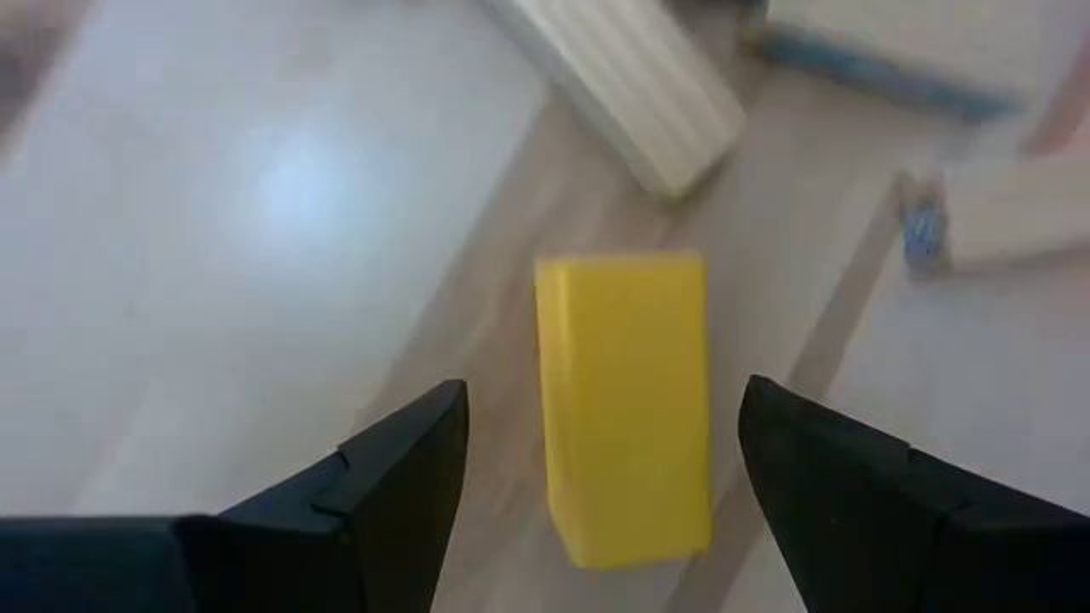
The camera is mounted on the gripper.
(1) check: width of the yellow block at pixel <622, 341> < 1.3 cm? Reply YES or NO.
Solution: NO
